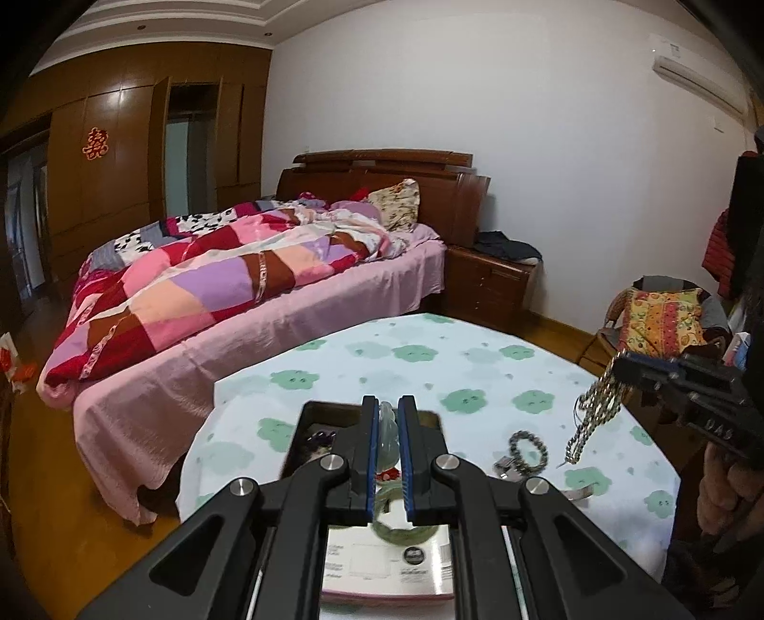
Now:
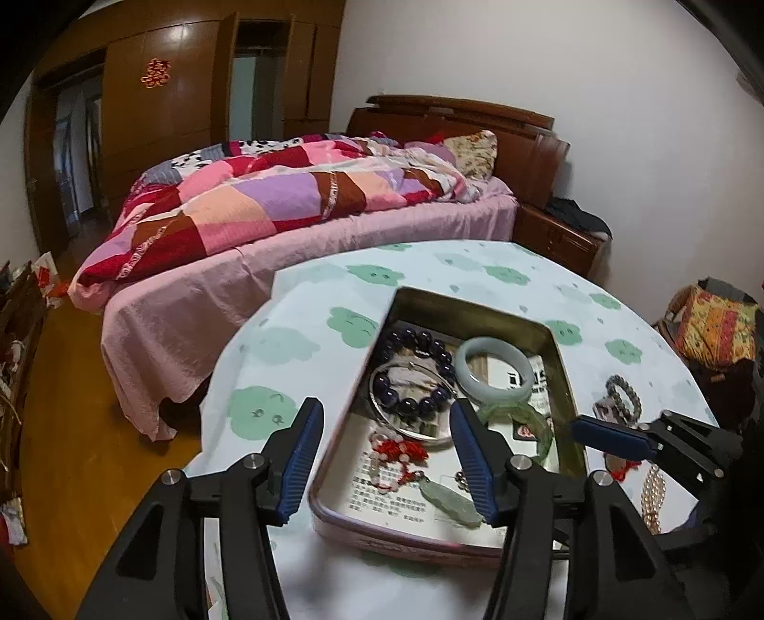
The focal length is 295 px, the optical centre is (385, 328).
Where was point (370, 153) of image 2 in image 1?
[298, 221]
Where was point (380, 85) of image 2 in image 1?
[306, 142]
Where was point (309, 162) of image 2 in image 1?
[239, 242]
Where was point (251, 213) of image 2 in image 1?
[189, 308]
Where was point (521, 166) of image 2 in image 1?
[445, 208]
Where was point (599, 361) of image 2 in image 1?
[503, 420]
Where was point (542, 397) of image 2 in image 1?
hidden
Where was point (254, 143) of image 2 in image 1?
[190, 218]
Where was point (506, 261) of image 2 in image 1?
[415, 337]
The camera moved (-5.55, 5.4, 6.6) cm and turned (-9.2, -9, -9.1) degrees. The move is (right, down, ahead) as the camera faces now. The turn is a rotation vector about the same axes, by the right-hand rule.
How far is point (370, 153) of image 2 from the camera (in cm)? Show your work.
Same point in image 1: (298, 221)
Lens distortion: too large to triangulate
Estimated depth: about 136.0 cm
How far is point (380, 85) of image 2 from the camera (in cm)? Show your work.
Same point in image 1: (306, 142)
Lens distortion: too large to triangulate
Estimated depth: about 214.9 cm
